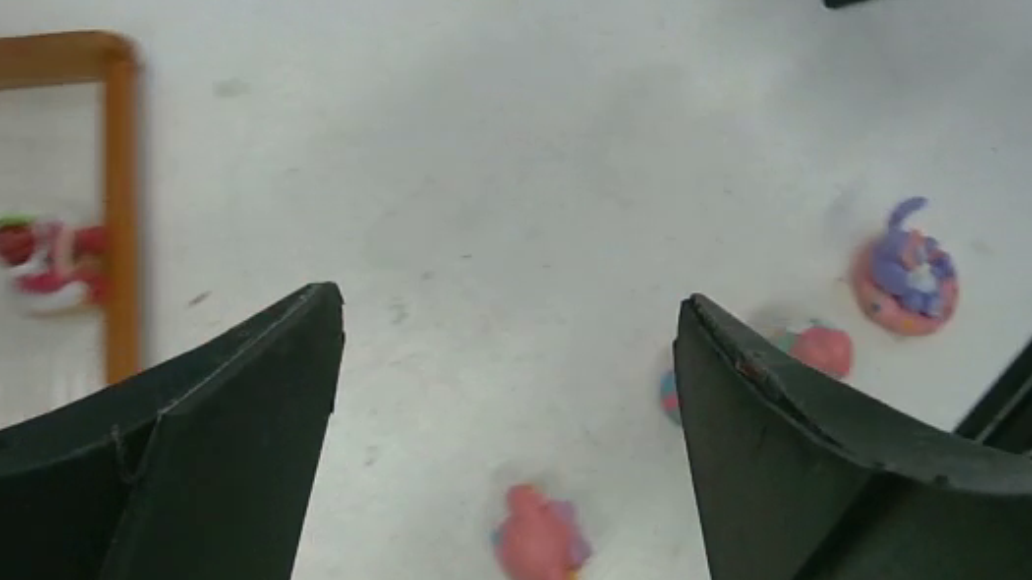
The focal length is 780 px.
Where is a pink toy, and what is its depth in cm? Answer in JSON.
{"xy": [541, 545], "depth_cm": 35.9}
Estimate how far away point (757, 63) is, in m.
0.51
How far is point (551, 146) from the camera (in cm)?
47.9
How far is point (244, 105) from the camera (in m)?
0.47
